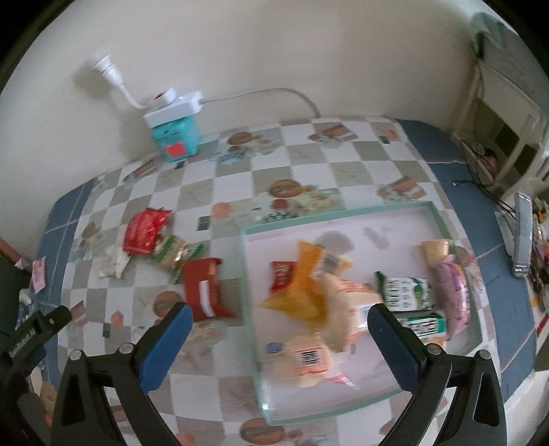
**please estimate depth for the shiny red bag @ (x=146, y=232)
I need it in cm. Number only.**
26.1

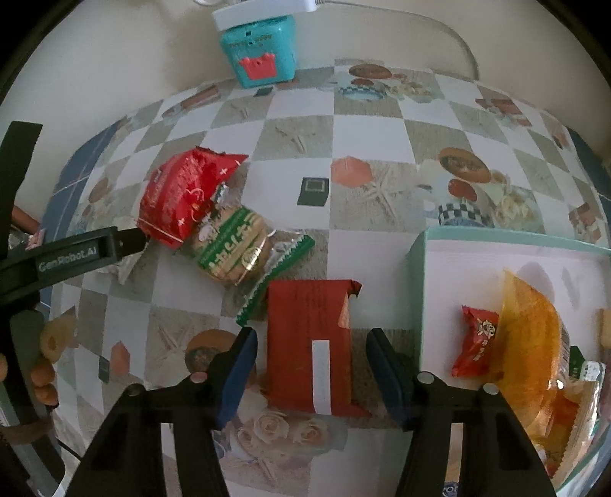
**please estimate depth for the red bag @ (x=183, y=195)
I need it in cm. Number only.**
13.2

